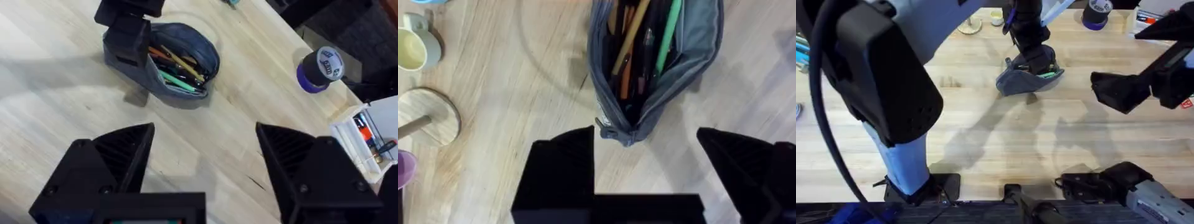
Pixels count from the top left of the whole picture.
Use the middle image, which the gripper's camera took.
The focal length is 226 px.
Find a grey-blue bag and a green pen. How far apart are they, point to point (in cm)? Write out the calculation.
Grey-blue bag: pixel (659, 93), depth ~ 25.3 cm
Green pen: pixel (669, 31), depth ~ 25.3 cm
Gap across the image ~ 7.0 cm
Depth gap = 25.3 - 25.3 = 0.0 cm
Total distance = sqrt(gap across the image**2 + depth gap**2) = sqrt(7.0**2 + 0.0**2) = 7.0 cm
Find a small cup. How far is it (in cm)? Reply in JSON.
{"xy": [414, 50], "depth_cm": 31.8}
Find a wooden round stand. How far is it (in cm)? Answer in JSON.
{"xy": [428, 115], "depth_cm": 36.0}
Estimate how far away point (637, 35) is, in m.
0.27
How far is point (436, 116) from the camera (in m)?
0.36
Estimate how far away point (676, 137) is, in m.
0.36
